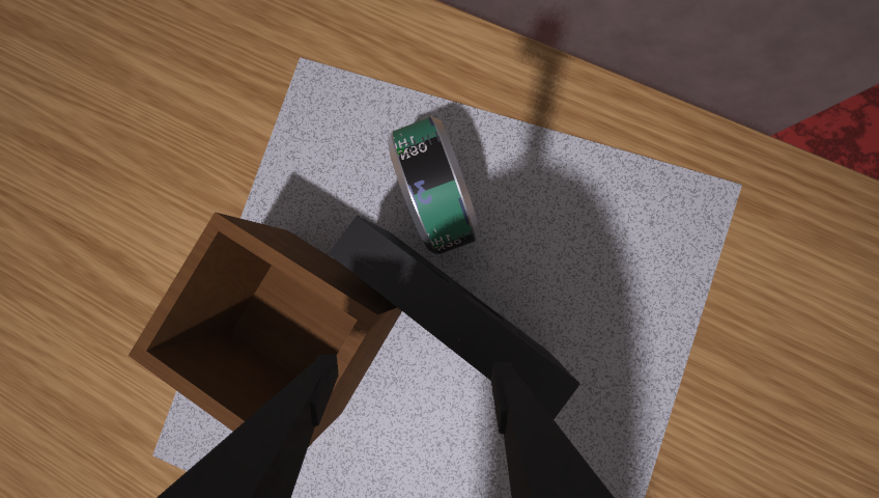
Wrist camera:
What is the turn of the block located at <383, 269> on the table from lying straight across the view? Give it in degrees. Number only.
37
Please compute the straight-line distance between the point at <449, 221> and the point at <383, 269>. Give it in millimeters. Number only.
46
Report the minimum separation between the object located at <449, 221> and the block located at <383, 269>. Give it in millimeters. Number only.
7
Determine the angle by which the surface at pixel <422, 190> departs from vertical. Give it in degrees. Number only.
76
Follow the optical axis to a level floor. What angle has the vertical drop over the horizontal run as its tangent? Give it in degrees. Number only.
83
